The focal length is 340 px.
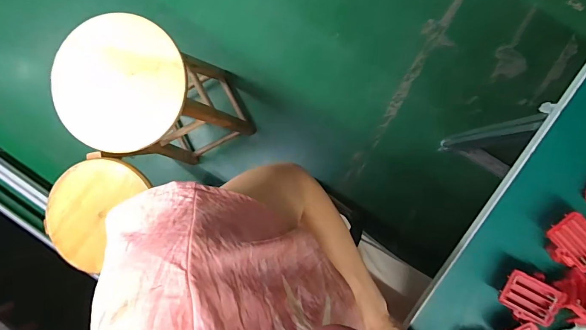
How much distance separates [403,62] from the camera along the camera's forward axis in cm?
113.2

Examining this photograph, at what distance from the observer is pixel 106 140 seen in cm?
74.0

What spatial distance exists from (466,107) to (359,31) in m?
0.449

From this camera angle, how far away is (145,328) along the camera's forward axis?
0.555ft

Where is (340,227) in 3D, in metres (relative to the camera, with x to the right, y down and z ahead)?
(0.064, 0.084, 0.451)

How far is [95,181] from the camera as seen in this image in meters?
0.860

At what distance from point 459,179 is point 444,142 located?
136mm

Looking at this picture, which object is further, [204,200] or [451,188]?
[451,188]

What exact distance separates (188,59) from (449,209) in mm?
911

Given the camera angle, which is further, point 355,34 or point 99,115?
point 355,34

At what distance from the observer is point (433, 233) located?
1088 mm

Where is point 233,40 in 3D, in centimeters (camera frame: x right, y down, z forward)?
(-22.1, -46.2, 127.8)

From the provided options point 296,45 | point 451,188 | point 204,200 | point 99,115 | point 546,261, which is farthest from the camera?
point 296,45

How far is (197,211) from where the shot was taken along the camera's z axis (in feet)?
0.727

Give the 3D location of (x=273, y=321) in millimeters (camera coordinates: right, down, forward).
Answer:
(-12, 98, 213)

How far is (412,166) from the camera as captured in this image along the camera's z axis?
116.5 cm

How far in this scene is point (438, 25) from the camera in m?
1.126

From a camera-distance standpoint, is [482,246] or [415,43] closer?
[482,246]

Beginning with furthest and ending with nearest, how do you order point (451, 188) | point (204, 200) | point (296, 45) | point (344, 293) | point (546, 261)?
point (296, 45)
point (451, 188)
point (546, 261)
point (344, 293)
point (204, 200)

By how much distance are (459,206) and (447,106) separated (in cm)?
37.1

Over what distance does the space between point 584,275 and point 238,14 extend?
1.246 meters

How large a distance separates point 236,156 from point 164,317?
3.512 ft

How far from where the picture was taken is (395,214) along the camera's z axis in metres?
1.157
